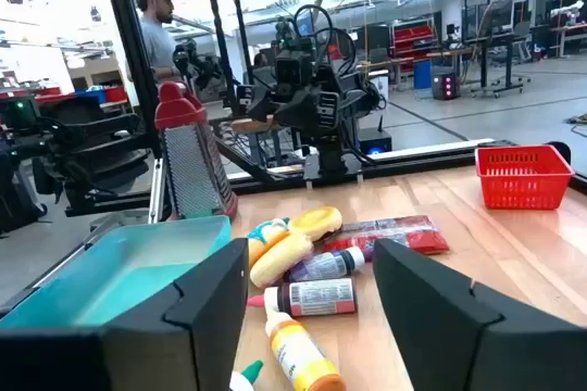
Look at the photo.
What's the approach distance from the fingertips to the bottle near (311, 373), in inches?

Looks like 4.1 in.

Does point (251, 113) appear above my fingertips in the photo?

Yes.

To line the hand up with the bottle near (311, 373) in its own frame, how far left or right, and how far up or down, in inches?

Shift 0.4 in right and 6.4 in down.

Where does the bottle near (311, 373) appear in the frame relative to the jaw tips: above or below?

The bottle near (311, 373) appears below the jaw tips in the frame.

